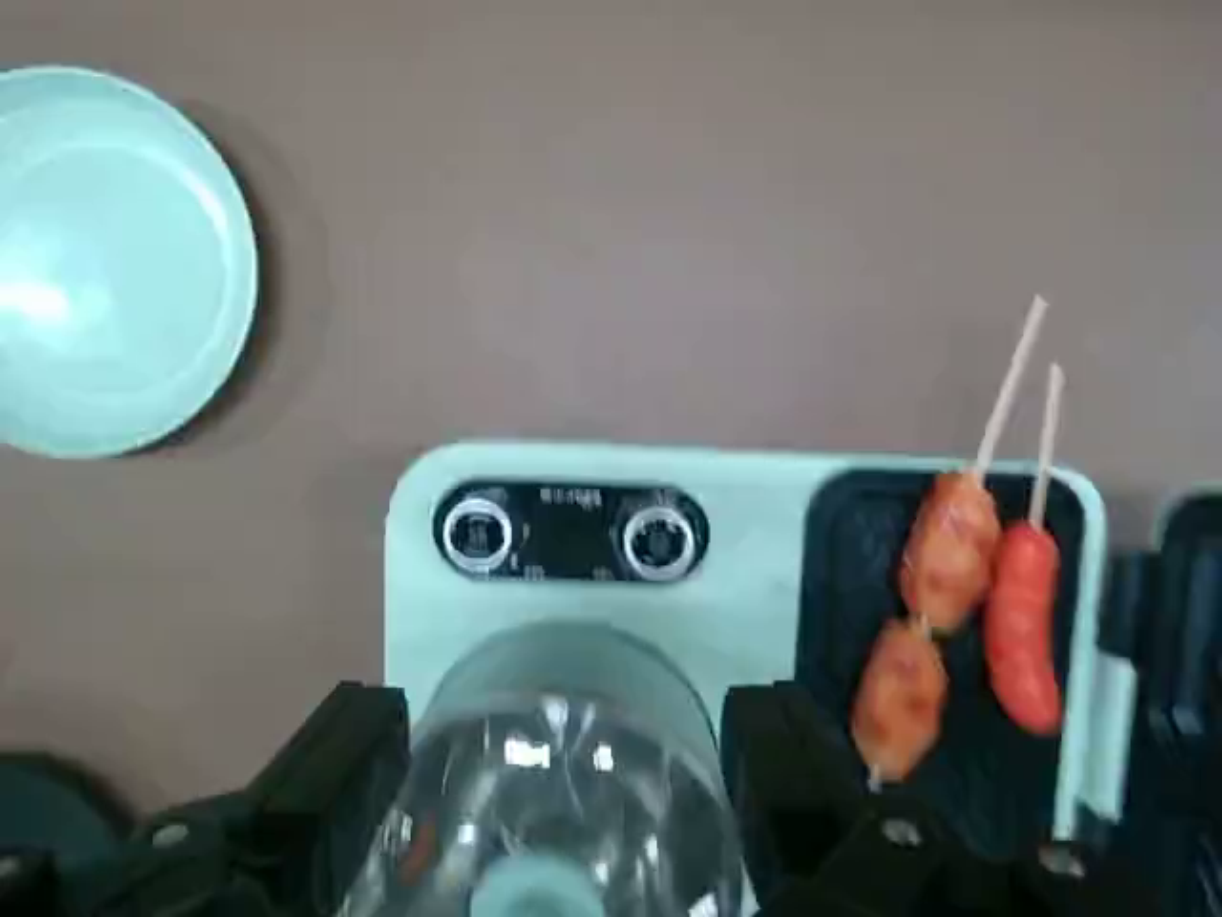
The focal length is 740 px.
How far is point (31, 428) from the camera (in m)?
0.398
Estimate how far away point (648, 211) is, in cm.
39.9
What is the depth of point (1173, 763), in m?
0.324
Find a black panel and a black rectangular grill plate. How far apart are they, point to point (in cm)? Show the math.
Black panel: at (569, 533), depth ~ 36.1 cm
Black rectangular grill plate: at (835, 574), depth ~ 36.3 cm
Difference in the image plane ~ 13.2 cm
Depth difference = 36.3 - 36.1 = 0.2 cm
Straight-line distance = sqrt(difference in the image plane**2 + depth difference**2) = sqrt(13.2**2 + 0.2**2) = 13.2 cm
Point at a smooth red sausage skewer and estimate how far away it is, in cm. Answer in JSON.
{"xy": [1024, 629], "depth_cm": 34.0}
